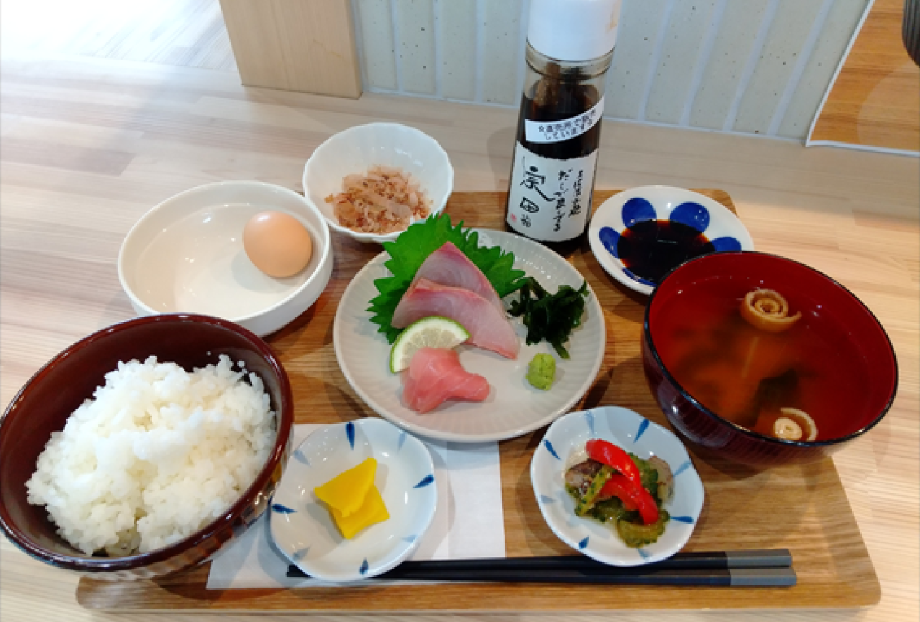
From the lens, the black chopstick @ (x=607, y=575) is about 36.9 centimeters away.
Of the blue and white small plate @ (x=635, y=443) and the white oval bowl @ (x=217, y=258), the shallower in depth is the blue and white small plate.
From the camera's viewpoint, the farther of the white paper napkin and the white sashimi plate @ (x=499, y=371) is the white sashimi plate.
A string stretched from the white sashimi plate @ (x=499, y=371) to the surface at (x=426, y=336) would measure 4.5 centimeters.
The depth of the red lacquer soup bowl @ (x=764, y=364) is 41.3 centimeters.
